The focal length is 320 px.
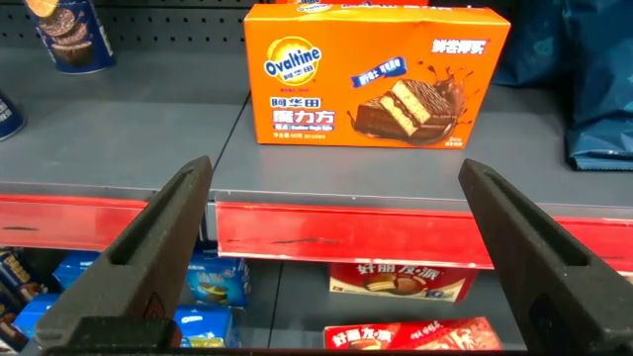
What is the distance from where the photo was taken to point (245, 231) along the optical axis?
0.770 feet

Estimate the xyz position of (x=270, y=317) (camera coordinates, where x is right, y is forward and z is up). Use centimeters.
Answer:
(-8.1, 57.3, -25.0)

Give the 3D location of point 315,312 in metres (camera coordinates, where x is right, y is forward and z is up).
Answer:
(-0.001, 0.581, -0.244)

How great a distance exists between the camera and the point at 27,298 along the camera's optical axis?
0.522 m

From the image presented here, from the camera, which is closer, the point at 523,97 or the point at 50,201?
the point at 50,201

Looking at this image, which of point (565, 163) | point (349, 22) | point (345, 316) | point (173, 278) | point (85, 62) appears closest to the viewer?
point (173, 278)

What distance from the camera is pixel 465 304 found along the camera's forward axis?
23.68 inches

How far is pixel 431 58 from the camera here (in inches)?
9.44

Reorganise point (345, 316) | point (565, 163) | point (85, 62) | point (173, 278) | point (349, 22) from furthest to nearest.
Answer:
point (345, 316) > point (85, 62) > point (565, 163) > point (349, 22) > point (173, 278)

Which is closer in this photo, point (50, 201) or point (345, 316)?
point (50, 201)

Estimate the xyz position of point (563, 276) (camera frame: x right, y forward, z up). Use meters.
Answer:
(0.056, 0.073, -0.022)

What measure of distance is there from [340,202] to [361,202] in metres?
0.015

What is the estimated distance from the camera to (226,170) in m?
0.249

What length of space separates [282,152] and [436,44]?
5.63 inches

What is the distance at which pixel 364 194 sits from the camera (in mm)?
232

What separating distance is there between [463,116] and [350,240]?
0.139 meters

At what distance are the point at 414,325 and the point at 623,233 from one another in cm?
32.0

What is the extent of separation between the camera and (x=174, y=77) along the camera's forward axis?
38.6 centimetres

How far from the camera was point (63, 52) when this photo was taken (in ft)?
1.228

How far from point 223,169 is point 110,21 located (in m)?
0.359

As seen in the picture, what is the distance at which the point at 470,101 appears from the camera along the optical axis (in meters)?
0.257

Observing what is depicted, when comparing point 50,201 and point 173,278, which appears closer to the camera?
point 173,278

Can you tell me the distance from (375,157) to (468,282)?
447 mm
